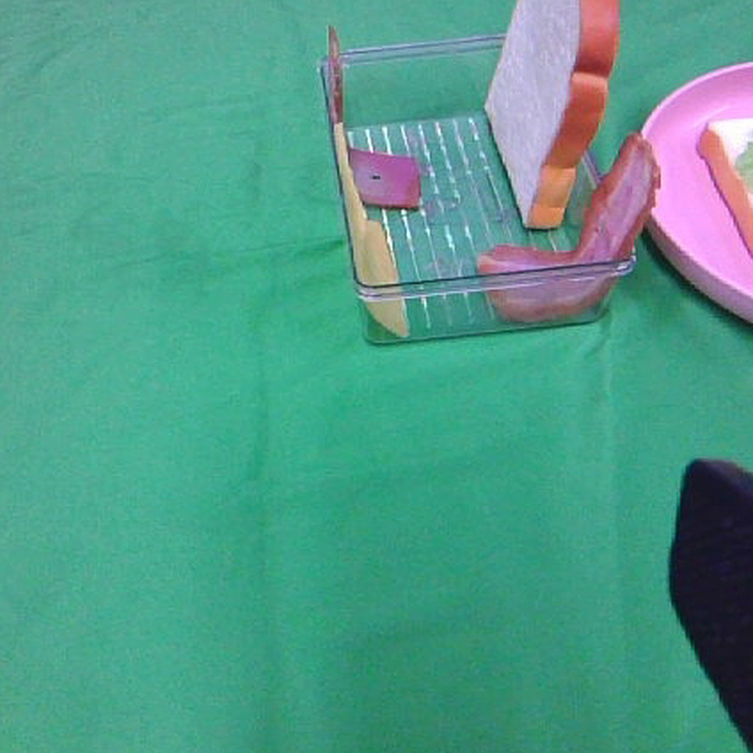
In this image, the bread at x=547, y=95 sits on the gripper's right.
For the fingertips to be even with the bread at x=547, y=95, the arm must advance 35.2 cm.
